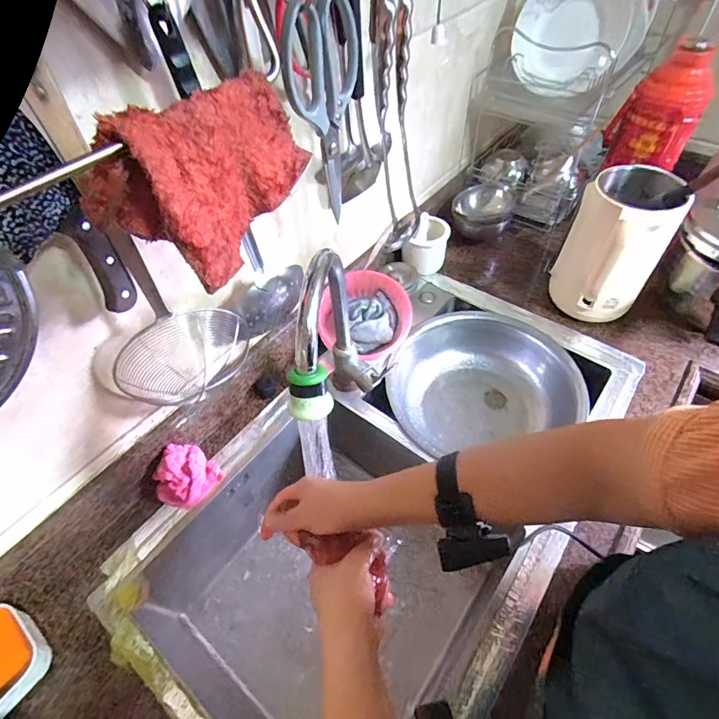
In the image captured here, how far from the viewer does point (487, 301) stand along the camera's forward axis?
34.78 inches

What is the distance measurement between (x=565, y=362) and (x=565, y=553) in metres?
0.36

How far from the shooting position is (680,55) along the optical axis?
77.8 centimetres

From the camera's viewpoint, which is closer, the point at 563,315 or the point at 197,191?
the point at 197,191

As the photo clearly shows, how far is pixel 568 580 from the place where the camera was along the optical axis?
1.823 feet

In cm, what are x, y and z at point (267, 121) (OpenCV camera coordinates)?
(-7.6, -19.7, 34.8)

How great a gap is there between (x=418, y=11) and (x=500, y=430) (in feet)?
2.50

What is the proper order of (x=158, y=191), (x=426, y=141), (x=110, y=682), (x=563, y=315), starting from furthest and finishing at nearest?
1. (x=426, y=141)
2. (x=563, y=315)
3. (x=110, y=682)
4. (x=158, y=191)

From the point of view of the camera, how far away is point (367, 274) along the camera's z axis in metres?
0.80

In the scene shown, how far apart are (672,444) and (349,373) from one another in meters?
0.48

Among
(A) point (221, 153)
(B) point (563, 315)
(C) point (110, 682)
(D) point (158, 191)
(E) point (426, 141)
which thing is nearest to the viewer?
(D) point (158, 191)

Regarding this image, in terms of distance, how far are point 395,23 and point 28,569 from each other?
0.80 meters

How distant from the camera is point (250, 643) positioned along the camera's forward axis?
2.373ft

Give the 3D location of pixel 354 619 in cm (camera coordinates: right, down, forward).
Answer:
(-0.5, 23.4, 37.9)

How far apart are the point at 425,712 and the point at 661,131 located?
1.04 meters

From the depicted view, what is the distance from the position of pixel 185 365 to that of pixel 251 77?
0.37 metres

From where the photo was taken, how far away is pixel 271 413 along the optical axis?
2.396ft

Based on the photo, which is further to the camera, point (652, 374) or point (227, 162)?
point (652, 374)

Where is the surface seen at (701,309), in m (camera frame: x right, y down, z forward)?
(0.643, -0.094, 0.792)

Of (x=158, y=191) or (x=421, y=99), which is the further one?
(x=421, y=99)

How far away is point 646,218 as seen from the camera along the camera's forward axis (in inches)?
25.90

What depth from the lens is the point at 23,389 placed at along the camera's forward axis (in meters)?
0.45

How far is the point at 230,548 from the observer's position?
763 millimetres
